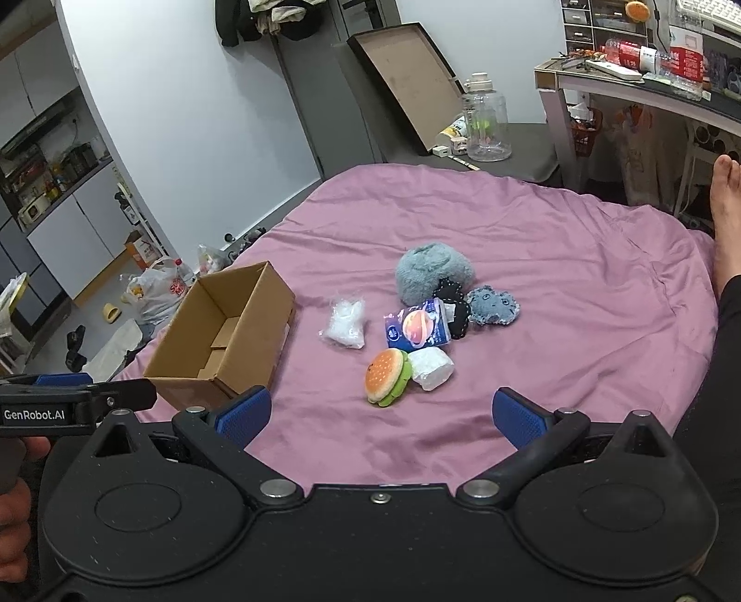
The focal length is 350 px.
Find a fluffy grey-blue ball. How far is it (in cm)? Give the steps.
Location: (420, 270)
Edge pixels: (396, 282), (468, 259)
Span in the image = √((468 − 396)² + (282 − 259)²) = 76 px
True span ≈ 9.7 cm
Distance from the camera = focal length × true span ÷ span in the image = 350 × 9.7 ÷ 76 = 44.7 cm
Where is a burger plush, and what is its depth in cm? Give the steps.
Location: (389, 373)
Edge pixels: (373, 403), (401, 350)
Span in the image = √((401 − 373)² + (403 − 350)²) = 60 px
True span ≈ 6.3 cm
Distance from the camera = focal length × true span ÷ span in the image = 350 × 6.3 ÷ 60 = 36.8 cm
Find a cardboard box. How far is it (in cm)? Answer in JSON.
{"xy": [217, 341], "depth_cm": 52.7}
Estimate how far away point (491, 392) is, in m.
0.343
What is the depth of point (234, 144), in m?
1.435
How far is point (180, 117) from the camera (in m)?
1.175
